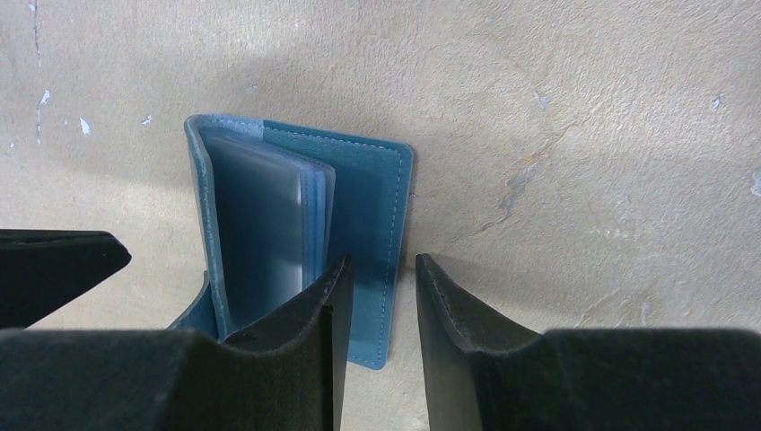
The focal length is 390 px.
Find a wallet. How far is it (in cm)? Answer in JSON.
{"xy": [302, 189], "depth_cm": 13.0}
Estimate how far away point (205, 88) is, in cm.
14.9
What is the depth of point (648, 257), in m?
0.128
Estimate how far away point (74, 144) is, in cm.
18.0
